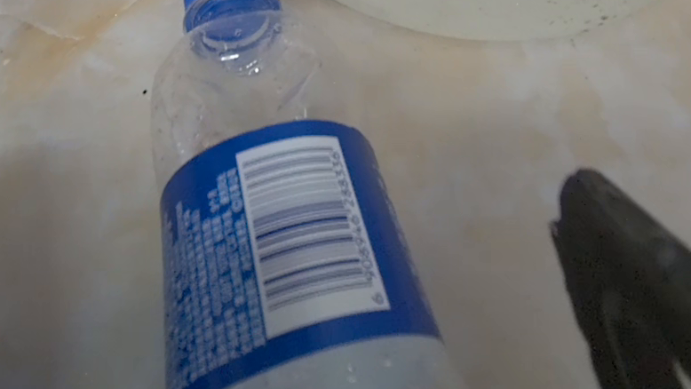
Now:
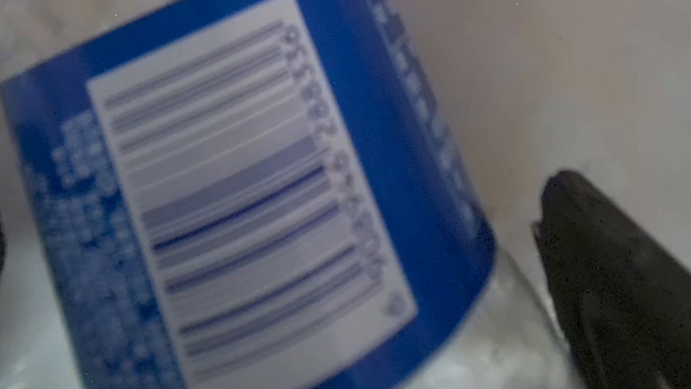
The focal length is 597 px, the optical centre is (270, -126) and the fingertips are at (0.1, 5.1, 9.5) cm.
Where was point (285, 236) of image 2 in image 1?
[322, 241]
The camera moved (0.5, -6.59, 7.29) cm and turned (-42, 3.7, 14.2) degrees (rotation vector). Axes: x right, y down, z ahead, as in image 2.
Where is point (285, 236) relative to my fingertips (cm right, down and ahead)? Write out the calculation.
In image 1: (322, 241)
Lens distortion: small
Corrected for the turn = (322, 241) rotated by (42, -3.7, -14.2) degrees = (303, -248)
Shift in y = -248 - 236 = -484 px
Pixels from centre = -248 - (-126) = -122 px
Depth = (focal length * move down - pixels from centre * move ahead) / shift = (597 * (-6.59) - (-122) * 7.29) / (-484) = (-3934.23 - (-889.38)) / (-484) = -3044.85 / (-484) = 6.3 cm
Right of the camera ~ 0.2 cm
Down from the camera ~ 3.6 cm
Offset = (right, down, depth) - fingertips = (0.2, 3.6, 6.3) - (0.1, 5.1, 9.5) = (0.1, -1.5, -3.2) cm
Between the fingers? no
